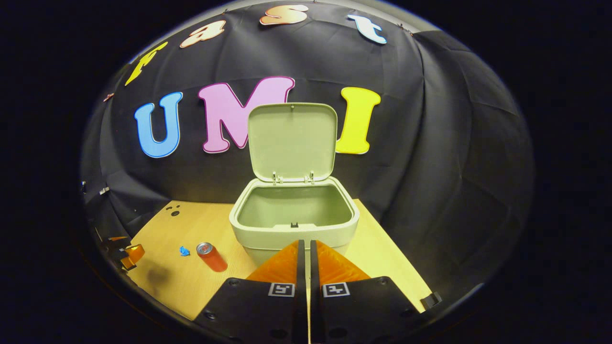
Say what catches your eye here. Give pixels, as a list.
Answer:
- open garbage bin [294,224]

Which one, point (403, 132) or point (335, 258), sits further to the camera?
point (403, 132)

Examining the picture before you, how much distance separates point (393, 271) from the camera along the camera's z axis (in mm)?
304

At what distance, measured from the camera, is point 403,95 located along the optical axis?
447 mm

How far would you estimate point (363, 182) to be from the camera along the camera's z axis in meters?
0.653

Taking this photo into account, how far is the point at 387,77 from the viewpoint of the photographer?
407mm

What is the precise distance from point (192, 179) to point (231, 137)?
31.7 cm

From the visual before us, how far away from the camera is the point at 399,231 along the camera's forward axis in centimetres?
65.6

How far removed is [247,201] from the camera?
281 millimetres

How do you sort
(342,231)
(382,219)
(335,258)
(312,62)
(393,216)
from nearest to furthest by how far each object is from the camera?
(335,258), (342,231), (312,62), (393,216), (382,219)

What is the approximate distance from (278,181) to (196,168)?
0.458 metres

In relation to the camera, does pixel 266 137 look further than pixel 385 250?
No

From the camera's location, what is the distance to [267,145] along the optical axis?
0.310 m

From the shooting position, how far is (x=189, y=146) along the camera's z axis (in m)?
0.468

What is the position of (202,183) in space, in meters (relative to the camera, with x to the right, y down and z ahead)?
(-0.481, 0.035, 0.587)

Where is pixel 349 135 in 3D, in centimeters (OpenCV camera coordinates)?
(15.6, -17.1, 53.0)

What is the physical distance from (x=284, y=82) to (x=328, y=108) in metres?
0.256

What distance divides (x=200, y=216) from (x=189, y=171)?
0.246 m
